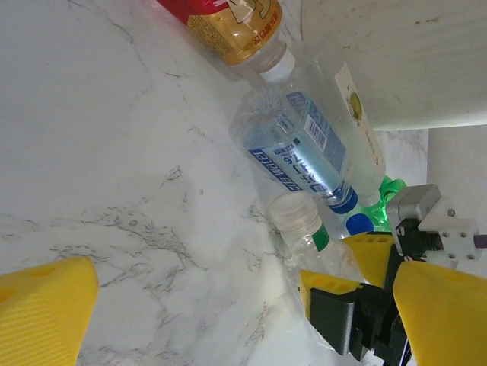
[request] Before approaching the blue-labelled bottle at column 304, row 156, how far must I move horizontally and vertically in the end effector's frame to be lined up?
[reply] Right by 45 millimetres, then down by 25 millimetres.
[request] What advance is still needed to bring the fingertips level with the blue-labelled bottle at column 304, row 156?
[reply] 144 millimetres.
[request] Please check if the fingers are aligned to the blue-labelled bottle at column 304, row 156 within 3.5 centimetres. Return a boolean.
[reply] False
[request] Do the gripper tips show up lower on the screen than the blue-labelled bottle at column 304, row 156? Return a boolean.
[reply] True.
